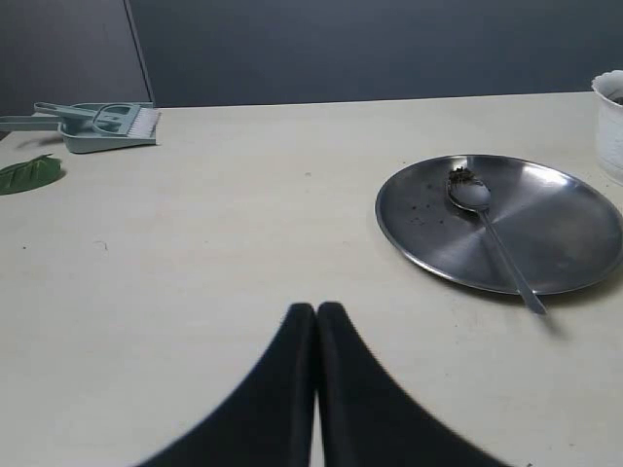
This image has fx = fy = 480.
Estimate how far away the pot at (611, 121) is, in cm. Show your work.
Physical span ≈ 9.9 cm
Opposite edges: (606, 72), (606, 172)
Span in pixels = 172 − 72 = 100 px
Distance from the camera = focal length × physical span ÷ span in pixels = 480 × 9.9 ÷ 100 = 47.5 cm
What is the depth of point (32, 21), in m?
0.948
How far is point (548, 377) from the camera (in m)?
0.300
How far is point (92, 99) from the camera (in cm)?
103.9
